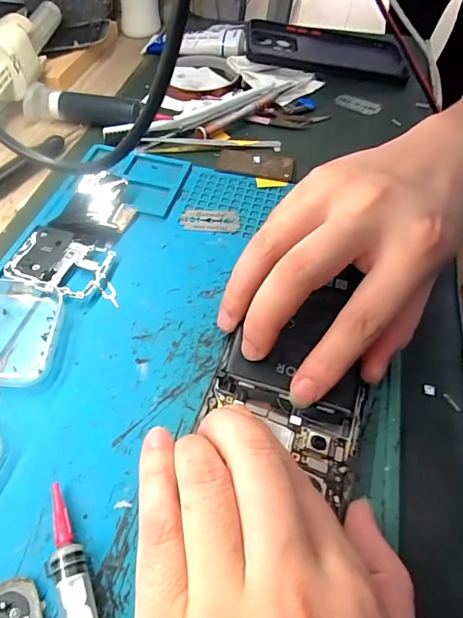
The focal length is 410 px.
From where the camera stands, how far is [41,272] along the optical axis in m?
0.246

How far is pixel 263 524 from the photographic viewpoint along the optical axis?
13.3 centimetres

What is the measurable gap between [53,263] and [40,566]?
166 millimetres

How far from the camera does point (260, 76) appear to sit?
0.401 m

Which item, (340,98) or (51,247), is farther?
(340,98)

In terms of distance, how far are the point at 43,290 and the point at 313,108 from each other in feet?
0.998

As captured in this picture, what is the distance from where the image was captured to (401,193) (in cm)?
20.1

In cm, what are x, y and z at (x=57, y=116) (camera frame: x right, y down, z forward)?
(-16.2, -17.9, 35.4)

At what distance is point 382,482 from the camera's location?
20.6 cm

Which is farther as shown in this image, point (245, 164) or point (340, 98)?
point (340, 98)

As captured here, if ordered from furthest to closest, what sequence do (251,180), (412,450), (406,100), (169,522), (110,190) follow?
(406,100)
(251,180)
(110,190)
(412,450)
(169,522)

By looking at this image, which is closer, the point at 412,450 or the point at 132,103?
the point at 412,450

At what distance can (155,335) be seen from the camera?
0.236m

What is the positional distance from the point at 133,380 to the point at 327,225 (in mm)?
123

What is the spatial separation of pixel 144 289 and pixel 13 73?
0.809 ft

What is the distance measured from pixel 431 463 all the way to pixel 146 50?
1.547 feet

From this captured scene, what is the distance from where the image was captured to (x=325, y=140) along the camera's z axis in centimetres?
38.0

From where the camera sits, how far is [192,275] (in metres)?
0.266

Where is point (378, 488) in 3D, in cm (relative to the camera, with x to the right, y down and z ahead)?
(6.3, 7.9, 20.4)

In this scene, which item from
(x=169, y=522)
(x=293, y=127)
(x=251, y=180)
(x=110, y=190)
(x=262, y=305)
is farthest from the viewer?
(x=293, y=127)

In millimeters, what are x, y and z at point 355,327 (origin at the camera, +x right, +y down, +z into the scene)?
(52, 7, 197)

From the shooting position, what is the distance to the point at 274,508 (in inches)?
5.35

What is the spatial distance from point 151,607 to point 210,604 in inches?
0.73
